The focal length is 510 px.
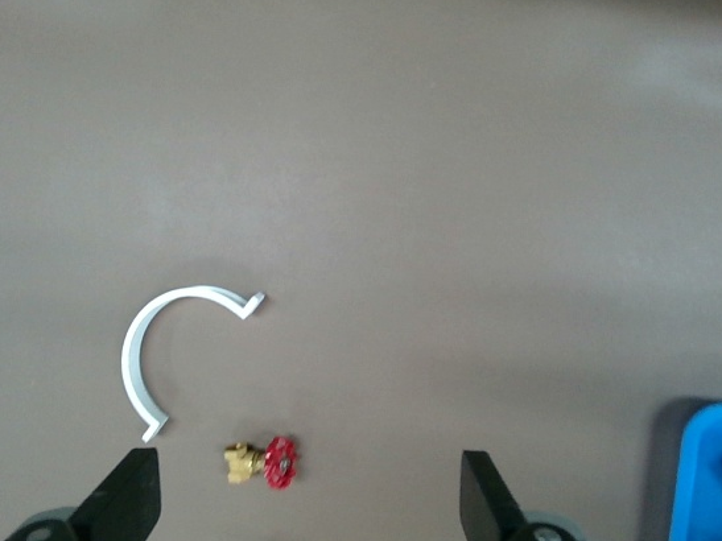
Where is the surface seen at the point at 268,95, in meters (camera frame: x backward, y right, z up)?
(-0.529, -0.096, 0.180)

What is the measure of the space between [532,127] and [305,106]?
0.227m

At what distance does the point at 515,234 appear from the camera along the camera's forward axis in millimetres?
515

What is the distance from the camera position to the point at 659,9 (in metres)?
0.498

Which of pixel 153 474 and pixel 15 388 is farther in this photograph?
pixel 15 388

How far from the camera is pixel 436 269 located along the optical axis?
0.522 metres

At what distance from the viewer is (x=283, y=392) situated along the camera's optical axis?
0.539 m

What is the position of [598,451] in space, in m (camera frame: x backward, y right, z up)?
(-0.516, 0.239, -0.183)

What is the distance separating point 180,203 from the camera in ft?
1.769

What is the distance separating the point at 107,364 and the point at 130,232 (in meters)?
0.149

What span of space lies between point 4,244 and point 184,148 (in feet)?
0.775

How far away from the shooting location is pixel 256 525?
0.547 m

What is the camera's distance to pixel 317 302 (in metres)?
0.532

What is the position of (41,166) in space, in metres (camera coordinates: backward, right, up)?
(-0.550, -0.352, 0.114)

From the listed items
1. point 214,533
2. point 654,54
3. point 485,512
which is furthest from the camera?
point 214,533

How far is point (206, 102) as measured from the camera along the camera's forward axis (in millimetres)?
533

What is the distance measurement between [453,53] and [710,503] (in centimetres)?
51.1

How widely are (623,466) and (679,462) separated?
5.2 cm

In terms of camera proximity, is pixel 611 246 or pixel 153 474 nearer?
pixel 153 474

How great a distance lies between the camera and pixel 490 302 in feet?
1.702

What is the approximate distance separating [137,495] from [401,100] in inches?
18.16

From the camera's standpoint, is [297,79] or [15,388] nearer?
[297,79]

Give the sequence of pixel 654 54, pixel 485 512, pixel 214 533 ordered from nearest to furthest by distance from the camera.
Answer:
pixel 485 512 → pixel 654 54 → pixel 214 533
